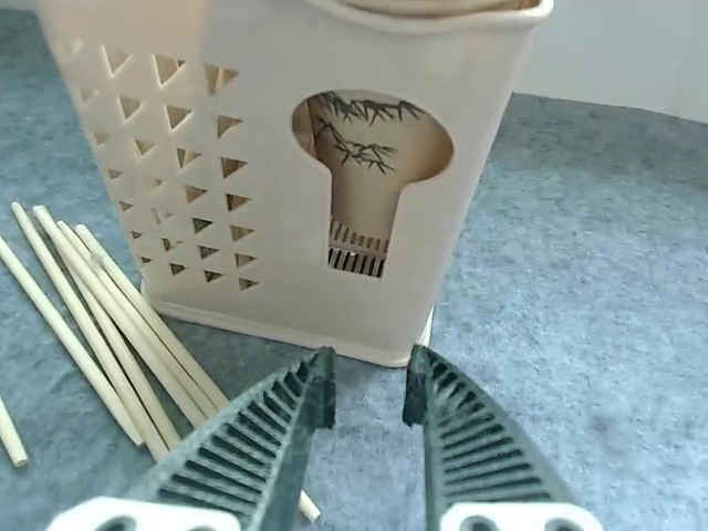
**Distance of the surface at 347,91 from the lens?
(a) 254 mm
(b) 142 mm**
b

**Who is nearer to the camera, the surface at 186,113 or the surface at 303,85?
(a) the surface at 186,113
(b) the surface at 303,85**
b

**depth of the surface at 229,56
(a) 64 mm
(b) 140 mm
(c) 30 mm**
b

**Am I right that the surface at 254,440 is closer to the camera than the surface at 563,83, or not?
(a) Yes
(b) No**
a

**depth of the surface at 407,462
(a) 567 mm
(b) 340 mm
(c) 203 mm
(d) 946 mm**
c

